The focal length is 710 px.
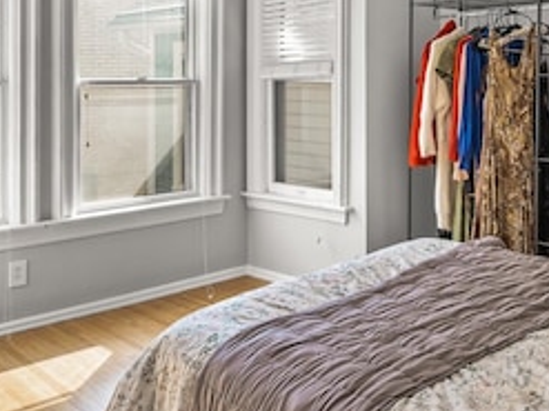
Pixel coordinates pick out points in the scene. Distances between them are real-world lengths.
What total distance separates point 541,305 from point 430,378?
0.64m

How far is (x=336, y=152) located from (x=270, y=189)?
706 mm

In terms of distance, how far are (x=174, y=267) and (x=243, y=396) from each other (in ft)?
9.03

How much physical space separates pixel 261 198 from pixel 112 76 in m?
1.19

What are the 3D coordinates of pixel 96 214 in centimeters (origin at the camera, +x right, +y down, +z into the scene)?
(-97, 3, 421)

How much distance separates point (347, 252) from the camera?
4138mm

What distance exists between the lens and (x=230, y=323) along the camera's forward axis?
2.19m

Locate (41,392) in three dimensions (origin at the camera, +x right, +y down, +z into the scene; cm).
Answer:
(-95, 75, 329)

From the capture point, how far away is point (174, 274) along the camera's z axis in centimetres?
459

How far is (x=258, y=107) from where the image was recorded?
15.1 ft

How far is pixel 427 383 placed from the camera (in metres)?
1.73

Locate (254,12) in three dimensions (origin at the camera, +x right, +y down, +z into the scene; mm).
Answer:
(-127, -1262, 4537)

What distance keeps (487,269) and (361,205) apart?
4.92 ft

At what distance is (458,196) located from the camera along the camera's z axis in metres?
3.57

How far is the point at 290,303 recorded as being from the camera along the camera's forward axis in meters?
2.32

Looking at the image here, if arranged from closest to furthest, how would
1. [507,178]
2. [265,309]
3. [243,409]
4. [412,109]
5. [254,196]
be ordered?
1. [243,409]
2. [265,309]
3. [507,178]
4. [412,109]
5. [254,196]

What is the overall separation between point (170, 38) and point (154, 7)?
215 mm

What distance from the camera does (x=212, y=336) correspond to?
6.96ft

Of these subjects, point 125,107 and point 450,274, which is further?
point 125,107

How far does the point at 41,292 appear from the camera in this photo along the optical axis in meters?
4.10

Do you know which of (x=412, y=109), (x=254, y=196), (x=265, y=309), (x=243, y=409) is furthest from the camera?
(x=254, y=196)
